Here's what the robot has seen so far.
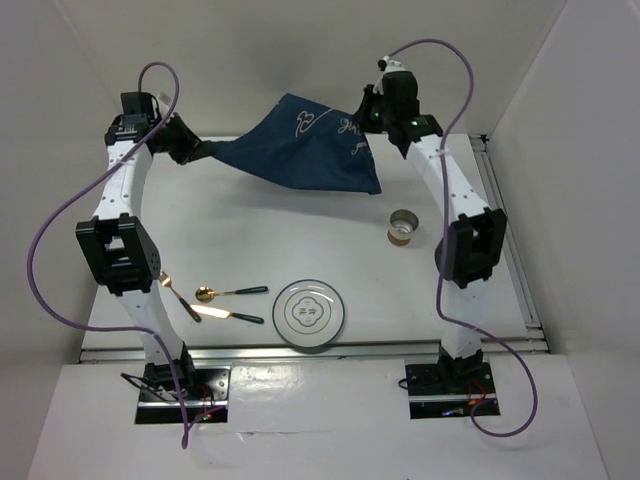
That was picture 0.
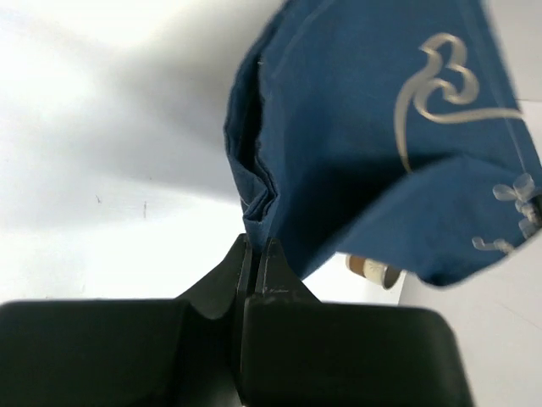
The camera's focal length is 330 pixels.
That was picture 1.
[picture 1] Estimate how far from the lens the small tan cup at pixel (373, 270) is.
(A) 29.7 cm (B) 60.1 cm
(B) 60.1 cm
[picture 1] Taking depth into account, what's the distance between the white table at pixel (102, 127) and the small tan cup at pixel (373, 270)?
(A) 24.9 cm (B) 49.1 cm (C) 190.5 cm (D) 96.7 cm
(B) 49.1 cm
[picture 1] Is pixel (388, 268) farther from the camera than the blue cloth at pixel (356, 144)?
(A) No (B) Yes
(B) Yes
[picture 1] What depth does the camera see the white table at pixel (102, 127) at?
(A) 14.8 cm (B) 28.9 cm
(B) 28.9 cm
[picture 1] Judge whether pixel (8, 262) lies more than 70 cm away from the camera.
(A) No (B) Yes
(A) No
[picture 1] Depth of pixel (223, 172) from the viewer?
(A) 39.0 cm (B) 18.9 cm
(A) 39.0 cm
